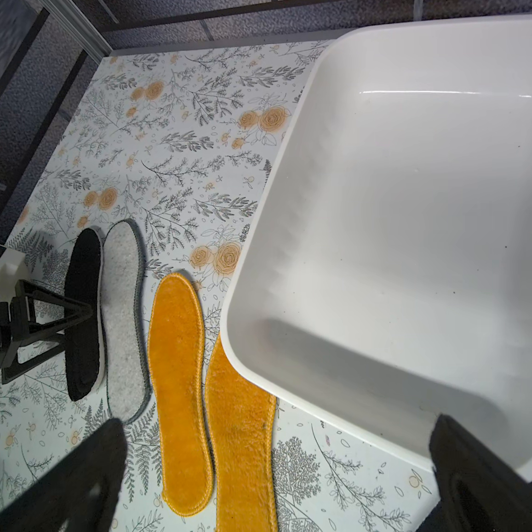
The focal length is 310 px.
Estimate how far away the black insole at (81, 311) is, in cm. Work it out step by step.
Real size ≈ 23.2 cm
Edges: (80, 399), (83, 230)
Apparent size = √((83 − 80)² + (399 − 230)²) = 169 px
Depth = focal length × real size ÷ apparent size = 310 × 23.2 ÷ 169 = 42.6 cm
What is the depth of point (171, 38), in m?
0.60
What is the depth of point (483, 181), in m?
0.30
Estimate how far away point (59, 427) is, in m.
0.39
